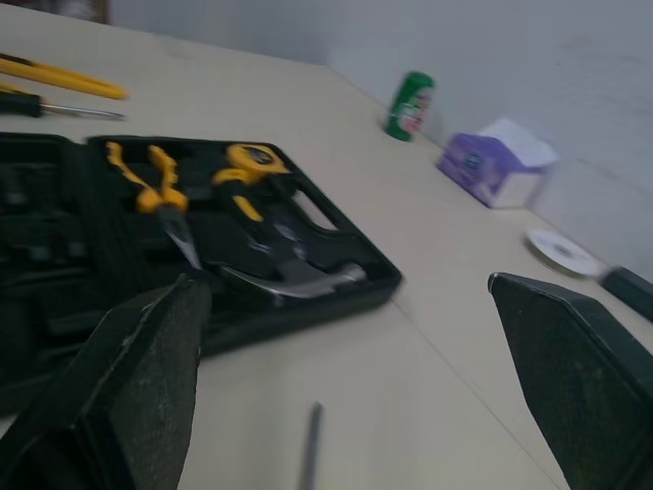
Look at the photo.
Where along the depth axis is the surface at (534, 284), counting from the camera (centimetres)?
About 8.5 centimetres from the camera.
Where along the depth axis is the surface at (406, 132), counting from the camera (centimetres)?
About 69.9 centimetres from the camera.
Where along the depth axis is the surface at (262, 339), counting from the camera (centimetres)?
About 25.4 centimetres from the camera.
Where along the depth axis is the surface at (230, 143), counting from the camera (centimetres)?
About 41.3 centimetres from the camera.
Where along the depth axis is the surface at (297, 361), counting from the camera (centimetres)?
About 25.2 centimetres from the camera.
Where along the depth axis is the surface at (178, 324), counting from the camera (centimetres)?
About 7.8 centimetres from the camera.
